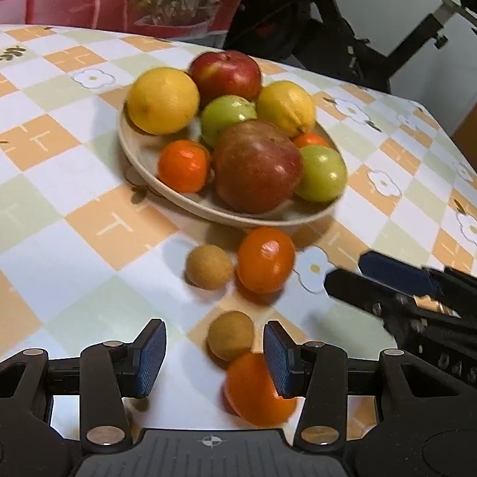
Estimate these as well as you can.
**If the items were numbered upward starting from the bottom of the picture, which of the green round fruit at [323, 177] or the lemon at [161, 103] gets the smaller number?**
the green round fruit

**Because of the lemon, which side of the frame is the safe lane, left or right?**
right

